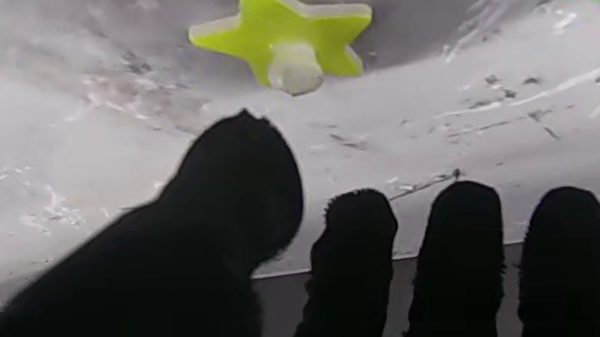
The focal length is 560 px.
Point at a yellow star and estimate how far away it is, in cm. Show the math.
Pixel: (288, 36)
Edge pixels: (218, 19), (358, 57)
Size in pixels = sqrt((358 - 218)^2 + (57 - 19)^2) = 145 px
True size ≈ 3.6 cm
Distance from the camera = focal length * true size / size in pixels = 560 * 3.6 / 145 = 13.9 cm
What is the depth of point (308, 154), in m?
0.22
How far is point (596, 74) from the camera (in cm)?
16.3
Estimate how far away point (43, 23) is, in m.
0.13
